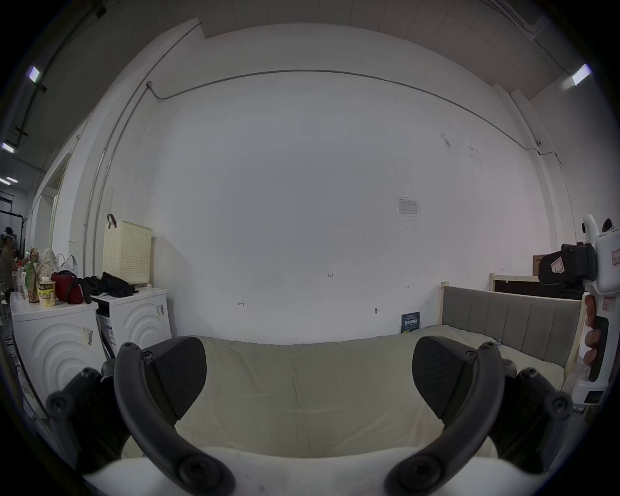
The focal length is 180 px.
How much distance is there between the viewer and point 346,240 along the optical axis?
4.232 ft

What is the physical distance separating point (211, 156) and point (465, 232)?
7.971 ft

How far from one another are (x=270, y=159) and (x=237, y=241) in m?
0.689

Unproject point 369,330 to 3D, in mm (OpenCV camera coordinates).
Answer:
(437, 607, 1231)

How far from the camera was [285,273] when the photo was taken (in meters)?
1.250

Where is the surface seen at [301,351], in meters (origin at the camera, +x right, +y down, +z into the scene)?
(-0.056, 0.632, 1.011)

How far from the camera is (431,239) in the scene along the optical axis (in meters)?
1.322

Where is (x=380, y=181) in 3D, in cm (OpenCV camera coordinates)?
(56.5, -53.7, 134.9)

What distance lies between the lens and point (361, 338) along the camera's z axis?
1221 mm

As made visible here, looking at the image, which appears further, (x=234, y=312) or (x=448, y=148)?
(x=448, y=148)

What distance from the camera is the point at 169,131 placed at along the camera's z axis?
52.38 inches

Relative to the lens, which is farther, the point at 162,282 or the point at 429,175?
the point at 429,175

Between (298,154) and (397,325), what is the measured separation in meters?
1.553

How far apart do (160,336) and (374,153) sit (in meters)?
2.199

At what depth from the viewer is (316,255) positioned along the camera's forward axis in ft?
4.168

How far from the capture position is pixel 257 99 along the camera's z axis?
4.574ft

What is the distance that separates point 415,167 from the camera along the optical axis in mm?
1376

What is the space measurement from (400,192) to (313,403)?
1.515m

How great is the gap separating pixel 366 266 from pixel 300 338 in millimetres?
699

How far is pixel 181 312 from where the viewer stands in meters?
1.188
